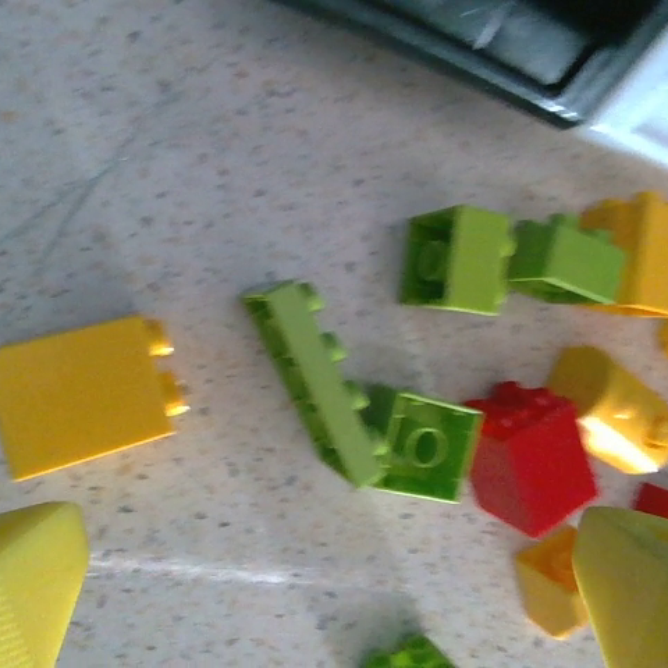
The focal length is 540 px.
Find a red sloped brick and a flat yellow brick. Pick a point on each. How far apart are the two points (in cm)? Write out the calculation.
Red sloped brick: at (532, 452), depth: about 17.7 cm
Flat yellow brick: at (80, 393), depth: about 13.0 cm
Gap across the image: about 13.0 cm
Depth gap = 17.7 - 13.0 = 4.7 cm
Total distance = sqrt(gap across the image^2 + depth gap^2) = sqrt(13.0^2 + 4.7^2) = 13.8 cm
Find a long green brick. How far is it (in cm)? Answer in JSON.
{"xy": [315, 382], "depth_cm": 15.0}
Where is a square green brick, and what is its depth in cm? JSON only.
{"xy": [426, 441], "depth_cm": 17.9}
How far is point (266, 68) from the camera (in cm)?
17.1
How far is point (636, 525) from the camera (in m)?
0.08
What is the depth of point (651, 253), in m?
0.19
